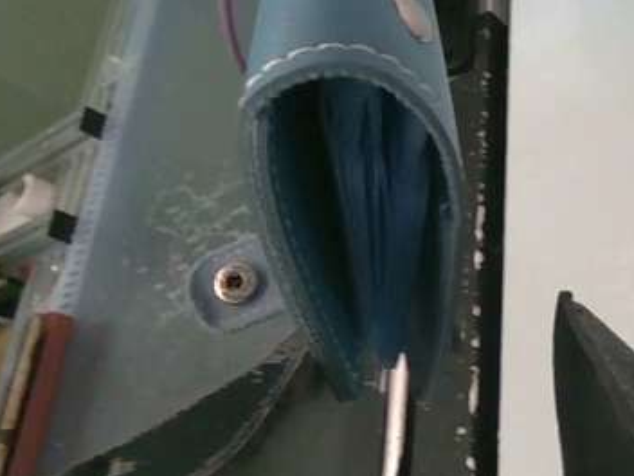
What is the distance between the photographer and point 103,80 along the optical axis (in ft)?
3.095

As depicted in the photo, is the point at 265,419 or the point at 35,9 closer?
the point at 265,419

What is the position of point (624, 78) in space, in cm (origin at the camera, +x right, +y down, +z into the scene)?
(16.6, -8.7, 39.9)

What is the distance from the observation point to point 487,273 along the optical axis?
1.382 ft

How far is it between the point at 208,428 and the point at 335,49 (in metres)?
0.044

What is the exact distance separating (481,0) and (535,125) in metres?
0.113

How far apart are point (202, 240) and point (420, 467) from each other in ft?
1.000

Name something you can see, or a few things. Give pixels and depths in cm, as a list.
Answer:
- thin pale credit card (393, 430): 42.5 cm
- card holder (339, 11): 8.1 cm

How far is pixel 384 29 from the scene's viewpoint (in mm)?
81

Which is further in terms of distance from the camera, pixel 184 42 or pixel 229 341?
pixel 184 42

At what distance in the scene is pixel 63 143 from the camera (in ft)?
2.969

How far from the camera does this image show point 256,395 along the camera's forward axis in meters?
0.100

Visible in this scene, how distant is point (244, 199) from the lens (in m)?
0.625

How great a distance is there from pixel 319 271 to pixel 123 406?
1.896 ft

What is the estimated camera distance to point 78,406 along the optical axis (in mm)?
690

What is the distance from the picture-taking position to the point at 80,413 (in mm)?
681

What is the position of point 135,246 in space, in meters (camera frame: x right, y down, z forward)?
(-0.155, 0.007, 0.726)

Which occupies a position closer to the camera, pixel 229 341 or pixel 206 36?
pixel 229 341
